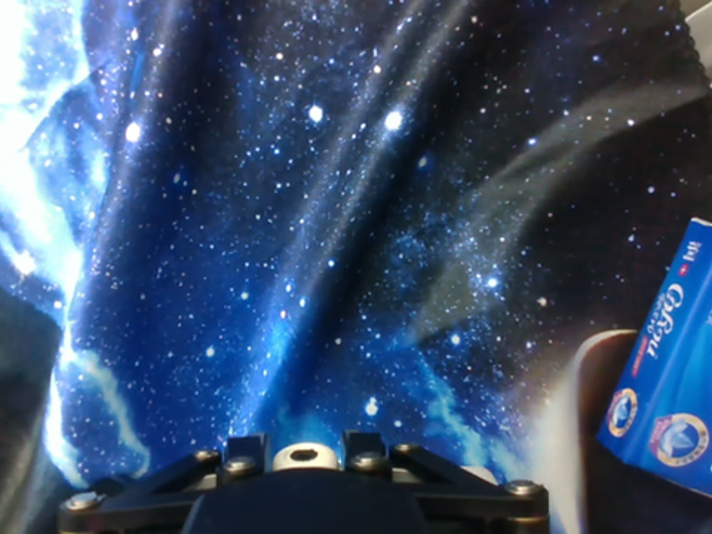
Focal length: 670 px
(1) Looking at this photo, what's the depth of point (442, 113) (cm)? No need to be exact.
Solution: Point (442, 113) has a depth from the camera of 36 centimeters.
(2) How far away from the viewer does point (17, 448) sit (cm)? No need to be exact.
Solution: From where the picture was taken, point (17, 448) is about 38 centimeters away.
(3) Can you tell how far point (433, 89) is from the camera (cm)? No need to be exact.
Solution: From where the picture was taken, point (433, 89) is about 36 centimeters away.
